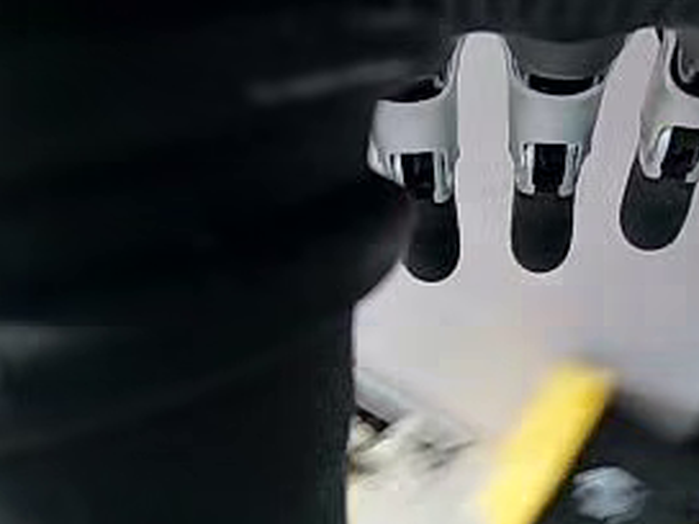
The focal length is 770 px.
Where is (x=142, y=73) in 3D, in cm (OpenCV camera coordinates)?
(-1.2, -1.1, 4.9)

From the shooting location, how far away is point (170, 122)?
5.2 centimetres

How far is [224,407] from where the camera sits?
2.46 inches

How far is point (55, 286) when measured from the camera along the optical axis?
0.054 m

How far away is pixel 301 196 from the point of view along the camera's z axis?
60mm

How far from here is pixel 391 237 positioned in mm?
67

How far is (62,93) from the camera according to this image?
48 mm

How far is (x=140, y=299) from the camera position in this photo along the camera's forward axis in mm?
56

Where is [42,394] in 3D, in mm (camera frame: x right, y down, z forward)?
(-20, 9, 55)

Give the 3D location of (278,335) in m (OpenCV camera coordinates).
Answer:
(-0.005, 0.006, 0.062)

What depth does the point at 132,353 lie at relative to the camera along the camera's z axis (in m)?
0.056

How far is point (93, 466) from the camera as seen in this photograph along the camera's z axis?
0.198ft
